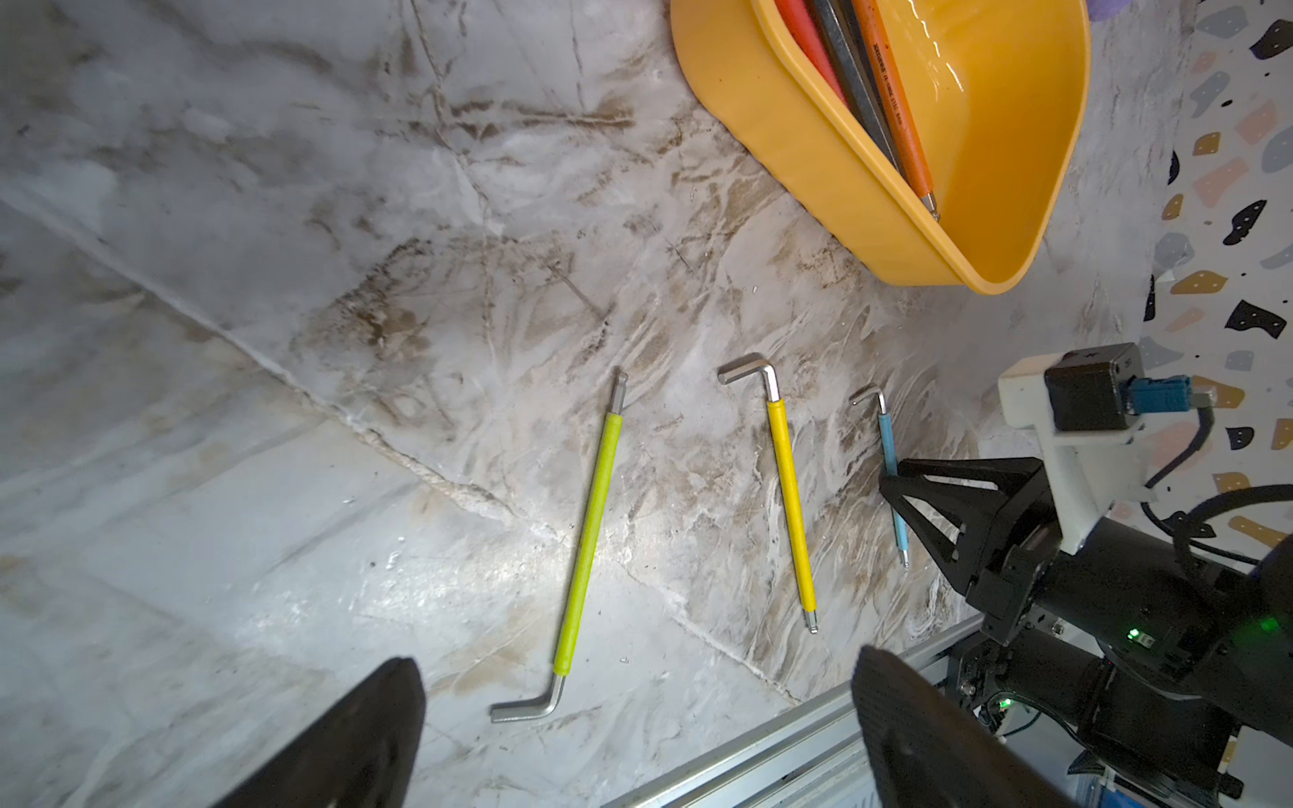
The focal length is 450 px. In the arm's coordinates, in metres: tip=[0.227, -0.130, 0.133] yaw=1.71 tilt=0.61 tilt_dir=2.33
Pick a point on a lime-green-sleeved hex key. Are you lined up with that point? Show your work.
Lime-green-sleeved hex key: pixel (587, 539)
Spot straight below the gripper: (503, 508)
Offset right in the picture ≈ 0.038 m
Offset up in the picture ≈ -0.018 m
Picture right, in the arm's axes = (cos(yaw), sin(yaw)) = (cos(1.71), sin(1.71)) = (-0.139, 0.990)
Picture up, in the arm's axes = (-sin(yaw), cos(yaw)) = (-0.990, -0.139)
Move = offset right * picture right + offset up * picture up = 0.038 * (-0.139, 0.990) + (-0.018) * (-0.990, -0.139) = (0.013, 0.040) m
New position = tip + move = (0.227, -0.130) + (0.013, 0.040) = (0.240, -0.090) m
Length of the move = sqrt(0.013^2 + 0.040^2) = 0.042 m
Lined up (within 0.02 m)? 0.042 >= 0.02, so no
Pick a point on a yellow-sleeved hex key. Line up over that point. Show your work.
Yellow-sleeved hex key: pixel (791, 510)
Spot straight below the gripper: (503, 508)
Offset right in the picture ≈ 0.171 m
Offset up in the picture ≈ -0.026 m
Picture right, in the arm's axes = (cos(yaw), sin(yaw)) = (cos(1.71), sin(1.71)) = (-0.139, 0.990)
Picture up, in the arm's axes = (-sin(yaw), cos(yaw)) = (-0.990, -0.139)
Move = offset right * picture right + offset up * picture up = 0.171 * (-0.139, 0.990) + (-0.026) * (-0.990, -0.139) = (0.002, 0.173) m
New position = tip + move = (0.227, -0.130) + (0.002, 0.173) = (0.229, 0.043) m
Length of the move = sqrt(0.002^2 + 0.173^2) = 0.173 m
Lined up before the move (within 0.02 m)? 0.173 >= 0.02, so no
